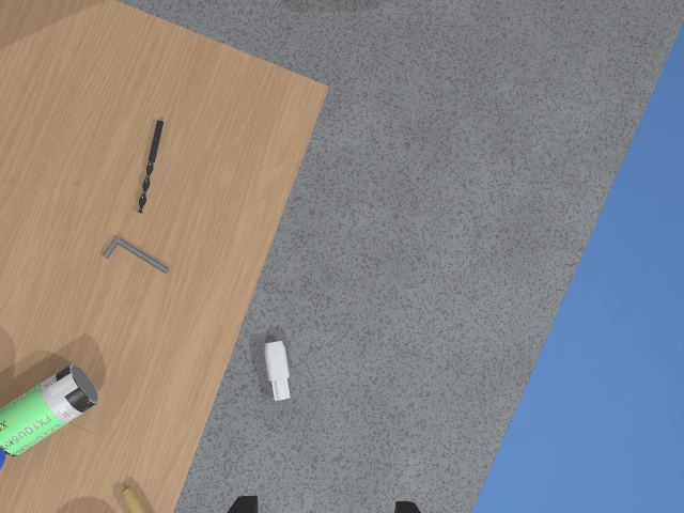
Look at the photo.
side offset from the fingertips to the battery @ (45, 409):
left: 194mm
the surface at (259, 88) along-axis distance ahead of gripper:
373mm
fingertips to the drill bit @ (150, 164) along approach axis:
320mm
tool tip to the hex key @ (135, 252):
331mm
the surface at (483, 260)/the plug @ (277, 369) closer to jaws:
the plug @ (277, 369)
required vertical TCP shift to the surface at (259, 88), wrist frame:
up: 12mm
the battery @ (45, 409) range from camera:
380mm
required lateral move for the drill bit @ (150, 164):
left
